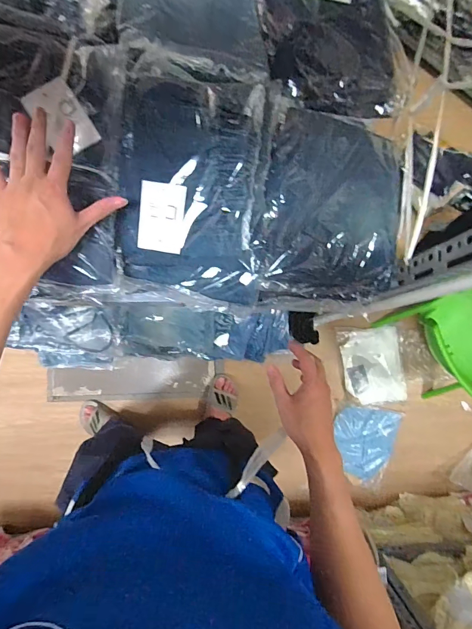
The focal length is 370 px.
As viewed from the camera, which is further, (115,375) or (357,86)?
(115,375)

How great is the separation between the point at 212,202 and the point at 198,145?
0.08 meters

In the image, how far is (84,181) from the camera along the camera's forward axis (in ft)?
1.61

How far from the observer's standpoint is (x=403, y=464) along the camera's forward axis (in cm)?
148.8

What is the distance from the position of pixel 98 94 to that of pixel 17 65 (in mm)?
96

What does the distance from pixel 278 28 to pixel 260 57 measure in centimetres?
6.4

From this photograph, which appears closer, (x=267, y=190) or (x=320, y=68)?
(x=267, y=190)

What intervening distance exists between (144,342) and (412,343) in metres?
1.12

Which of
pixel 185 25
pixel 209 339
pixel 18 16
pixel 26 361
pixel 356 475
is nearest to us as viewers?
pixel 18 16

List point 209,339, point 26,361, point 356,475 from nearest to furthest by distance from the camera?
point 209,339 < point 356,475 < point 26,361

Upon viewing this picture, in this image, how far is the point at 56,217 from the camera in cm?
40.4

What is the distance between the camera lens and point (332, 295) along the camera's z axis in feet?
1.94

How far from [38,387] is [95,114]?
1448mm

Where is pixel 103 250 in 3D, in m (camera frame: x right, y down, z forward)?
(-0.176, -0.085, 0.495)

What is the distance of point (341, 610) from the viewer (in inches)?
16.35

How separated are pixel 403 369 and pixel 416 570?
68.0 centimetres

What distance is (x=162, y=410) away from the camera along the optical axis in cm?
147.3

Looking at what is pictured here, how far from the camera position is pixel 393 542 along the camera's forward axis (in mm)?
1186

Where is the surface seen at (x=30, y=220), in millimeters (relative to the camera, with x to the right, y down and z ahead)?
(-211, -97, 384)

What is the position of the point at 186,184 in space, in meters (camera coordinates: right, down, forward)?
(-0.067, -0.175, 0.505)

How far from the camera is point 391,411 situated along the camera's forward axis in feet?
4.85

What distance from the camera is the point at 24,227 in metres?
0.38

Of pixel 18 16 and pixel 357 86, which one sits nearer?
pixel 18 16
